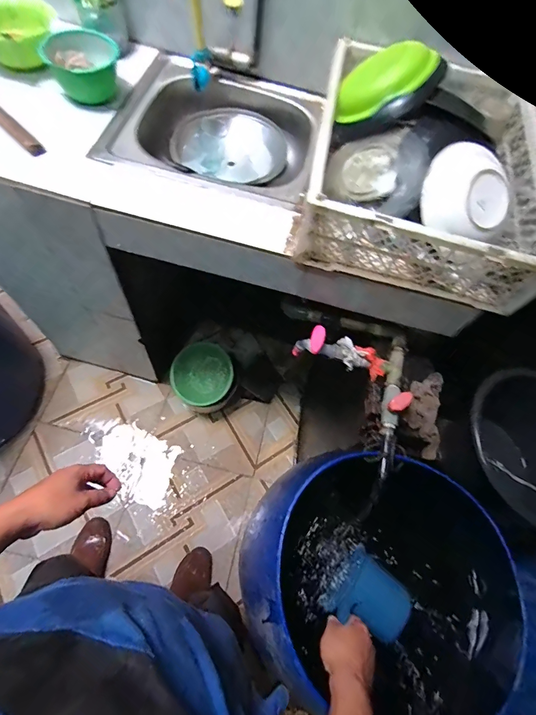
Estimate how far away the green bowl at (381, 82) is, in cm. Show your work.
Edge pixels: (334, 122), (434, 50)
True size ~ 22.8 cm
Size in the image = sqrt((434 - 334)**2 + (122 - 50)**2) = 123 px
Focal length ~ 360 px
Distance = focal length * true size / size in the image = 360 * 22.8 / 123 = 66.7 cm
